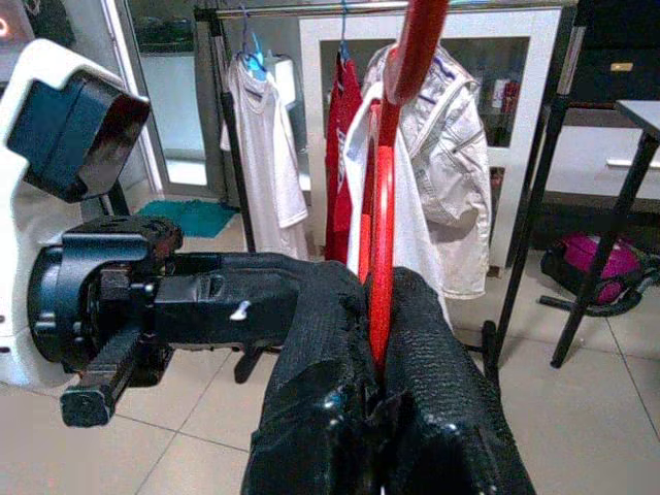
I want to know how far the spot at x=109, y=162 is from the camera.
about 5.9 in
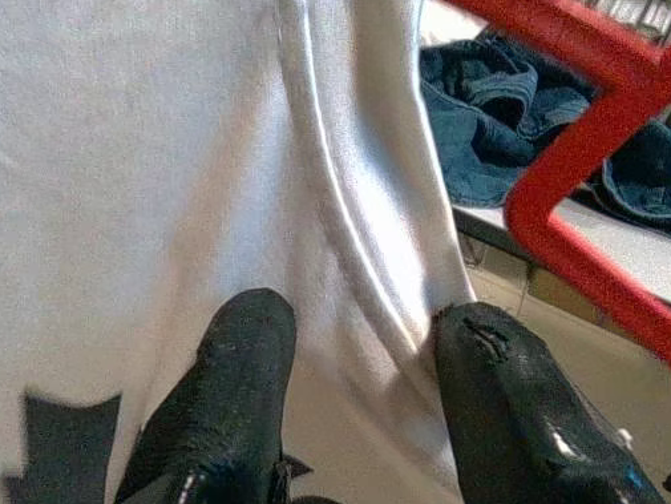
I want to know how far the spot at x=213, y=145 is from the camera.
about 4.1 in
